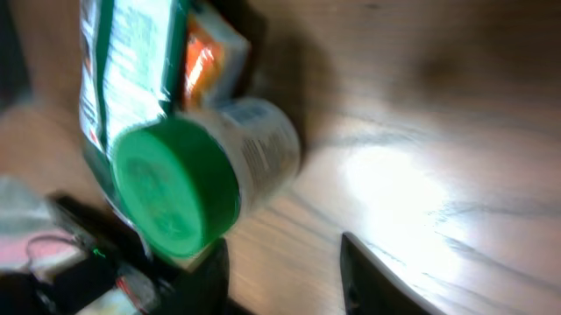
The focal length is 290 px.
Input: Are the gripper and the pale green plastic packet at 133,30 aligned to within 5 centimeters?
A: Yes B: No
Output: B: No
